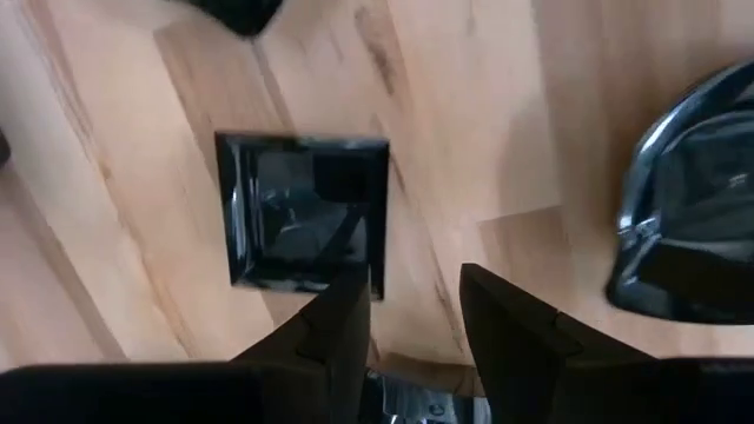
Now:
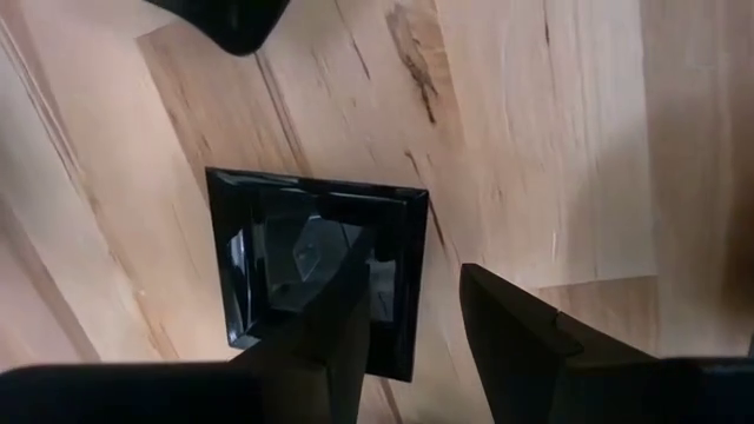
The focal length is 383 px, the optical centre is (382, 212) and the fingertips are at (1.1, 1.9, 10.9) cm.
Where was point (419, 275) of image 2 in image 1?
[385, 216]
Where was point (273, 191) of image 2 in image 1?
[268, 148]
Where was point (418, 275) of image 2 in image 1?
[384, 216]
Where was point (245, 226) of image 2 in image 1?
[244, 182]
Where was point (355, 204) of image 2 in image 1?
[332, 158]
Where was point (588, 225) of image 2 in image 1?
[510, 170]
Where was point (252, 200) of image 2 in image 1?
[251, 156]
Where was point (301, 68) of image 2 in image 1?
[289, 53]
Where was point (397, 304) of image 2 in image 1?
[368, 245]
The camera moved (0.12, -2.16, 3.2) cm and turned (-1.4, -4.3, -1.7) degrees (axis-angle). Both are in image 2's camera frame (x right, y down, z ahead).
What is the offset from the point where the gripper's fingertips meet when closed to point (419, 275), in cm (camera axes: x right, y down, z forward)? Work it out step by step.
Match in image 1: (385, 216)
Lens distortion: small
Corrected for the turn = (385, 216) rotated by (1.4, 4.3, 1.7) degrees = (414, 207)
Parallax in y = 207 - 275 = -68 px
Pixels from centre = 207 - 212 = -5 px
Depth = (focal length * move down - pixels from centre * move ahead) / parallax = (383 * (-2.16) - (-5) * 3.2) / (-68) = (-827.28 - (-16)) / (-68) = -811.28 / (-68) = 11.9 cm
Right of the camera = (x - centre x) * depth / focal length = (419 - 382) * 11.9 / 383 = 1.1 cm
Down from the camera = (y - centre y) * depth / focal length = (275 - 212) * 11.9 / 383 = 2.0 cm
Offset = (right, down, depth) - fingertips = (1.1, 2.0, 11.9) - (1.1, 1.9, 10.9) = (0.0, 0.1, 1.0) cm
Would the fingertips close on that exact spot? maybe
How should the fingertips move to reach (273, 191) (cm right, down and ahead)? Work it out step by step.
Match in image 1: (268, 148)
Lens distortion: small
Corrected for the turn = (268, 148) rotated by (1.4, 4.3, 1.7) degrees = (300, 137)
Parallax in y = 137 - 191 = -54 px
Pixels from centre = 137 - 212 = -75 px
Depth = (focal length * move down - pixels from centre * move ahead) / parallax = (383 * (-2.16) - (-75) * 3.2) / (-54) = (-827.28 - (-240)) / (-54) = -587.28 / (-54) = 10.9 cm
Right of the camera = (x - centre x) * depth / focal length = (273 - 382) * 10.9 / 383 = -3.1 cm
Down from the camera = (y - centre y) * depth / focal length = (191 - 212) * 10.9 / 383 = -0.6 cm
Offset = (right, down, depth) - fingertips = (-3.1, -0.6, 10.9) - (1.1, 1.9, 10.9) = (-4.2, -2.5, 0.0) cm
Would the fingertips close on that exact spot? no
